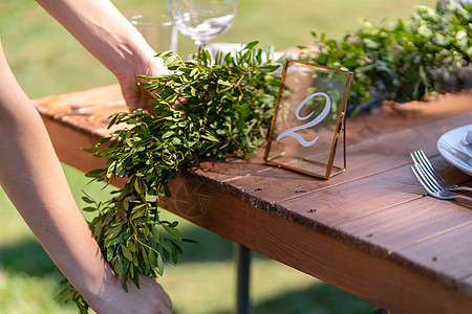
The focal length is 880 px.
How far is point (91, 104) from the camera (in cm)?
164.9
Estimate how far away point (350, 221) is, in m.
1.14
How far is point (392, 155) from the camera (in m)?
1.36
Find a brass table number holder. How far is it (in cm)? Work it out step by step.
Position in the image: (309, 120)
Endpoints: (305, 173), (314, 64)
Apparent span = √((314 − 305)² + (173 − 64)²) = 109 px
Physical span ≈ 16.5 cm
Depth = focal length × physical span ÷ apparent span = 880 × 16.5 ÷ 109 = 133.2 cm
